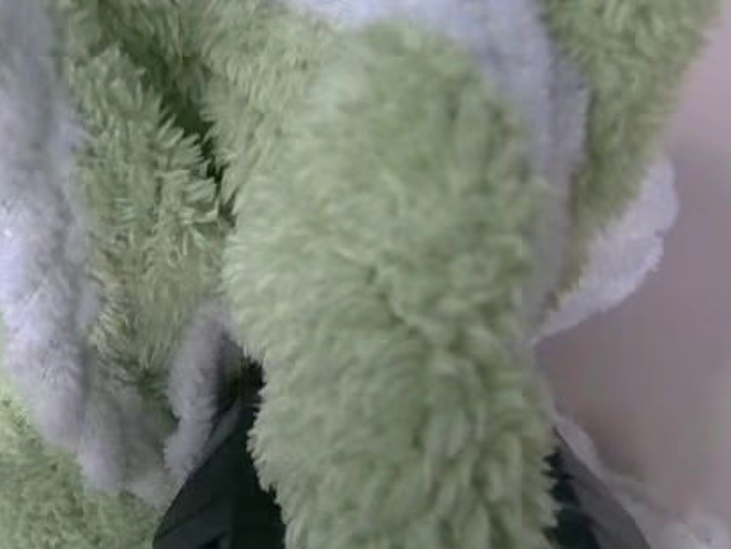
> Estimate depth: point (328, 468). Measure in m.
Its depth is about 0.056 m.
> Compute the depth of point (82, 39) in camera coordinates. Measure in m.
I'd estimate 0.067 m.
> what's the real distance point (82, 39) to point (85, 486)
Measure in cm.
My estimate is 5.3 cm.
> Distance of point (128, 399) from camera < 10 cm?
Yes.
